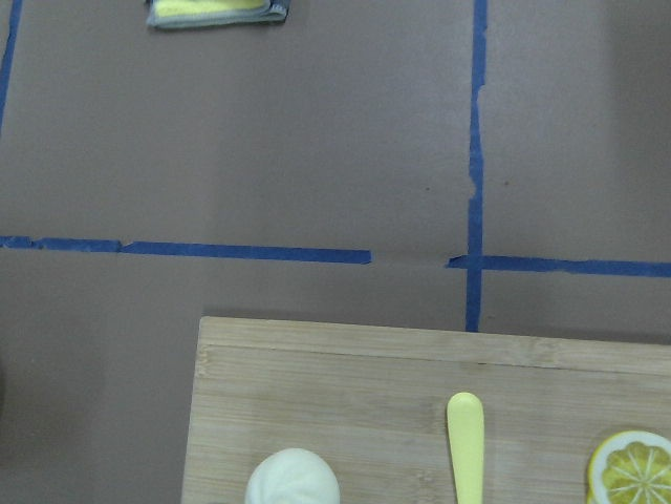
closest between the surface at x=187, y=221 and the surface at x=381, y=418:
the surface at x=381, y=418
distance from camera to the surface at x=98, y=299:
37cm
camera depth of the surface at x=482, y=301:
33cm
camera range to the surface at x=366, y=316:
34cm
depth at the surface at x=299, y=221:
36cm
